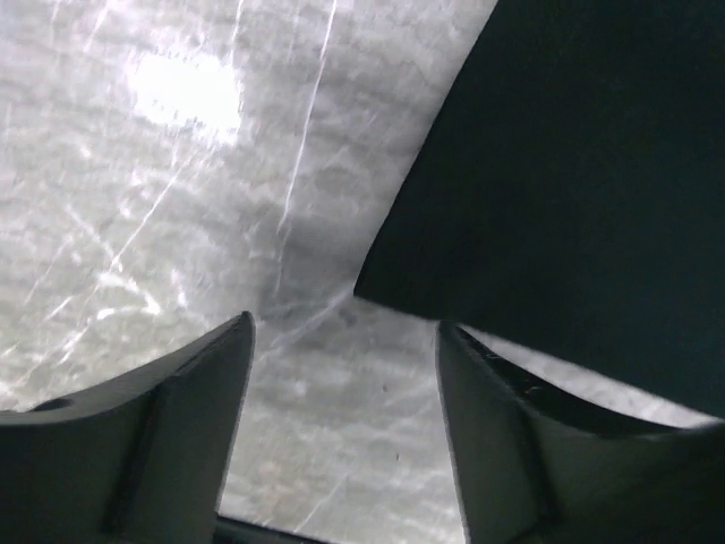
end effector to the black cloth near (x=555, y=223) axial: 22 mm
sideways alignment to the black cloth near (x=555, y=223): 68 mm right
